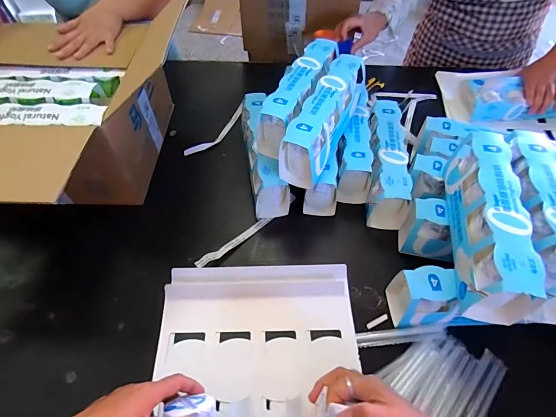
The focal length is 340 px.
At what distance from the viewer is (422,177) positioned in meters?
0.641

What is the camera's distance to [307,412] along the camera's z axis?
1.395 ft

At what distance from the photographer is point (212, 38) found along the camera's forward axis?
2434mm

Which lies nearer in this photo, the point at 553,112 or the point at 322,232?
the point at 322,232

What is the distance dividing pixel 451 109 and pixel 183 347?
82.6cm

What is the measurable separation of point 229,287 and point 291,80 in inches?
14.98

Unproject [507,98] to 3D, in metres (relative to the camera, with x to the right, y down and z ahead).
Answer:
(0.524, -0.253, 0.798)

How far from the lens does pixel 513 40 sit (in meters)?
0.936

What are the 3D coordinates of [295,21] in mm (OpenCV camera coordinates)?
(47, -513, 932)

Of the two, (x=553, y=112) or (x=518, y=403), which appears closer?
(x=518, y=403)

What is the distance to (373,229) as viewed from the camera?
2.161 ft

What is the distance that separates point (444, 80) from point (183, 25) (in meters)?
2.131

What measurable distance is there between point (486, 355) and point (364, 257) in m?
0.231

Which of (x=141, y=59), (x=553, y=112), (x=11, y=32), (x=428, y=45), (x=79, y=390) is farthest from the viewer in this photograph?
(x=428, y=45)

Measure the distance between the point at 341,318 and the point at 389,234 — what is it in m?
0.228

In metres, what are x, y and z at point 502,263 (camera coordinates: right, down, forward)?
(0.265, 0.065, 0.411)

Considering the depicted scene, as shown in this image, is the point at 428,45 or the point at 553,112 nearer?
the point at 553,112

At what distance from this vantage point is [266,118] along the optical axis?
1.938ft

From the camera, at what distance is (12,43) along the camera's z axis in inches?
25.36

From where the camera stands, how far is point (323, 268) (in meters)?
0.528

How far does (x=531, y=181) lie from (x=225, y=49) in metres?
2.266

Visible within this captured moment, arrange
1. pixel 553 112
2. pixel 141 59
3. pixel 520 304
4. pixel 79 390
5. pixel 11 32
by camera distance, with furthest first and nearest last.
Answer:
1. pixel 553 112
2. pixel 11 32
3. pixel 141 59
4. pixel 79 390
5. pixel 520 304

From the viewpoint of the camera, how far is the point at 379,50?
241.1 cm
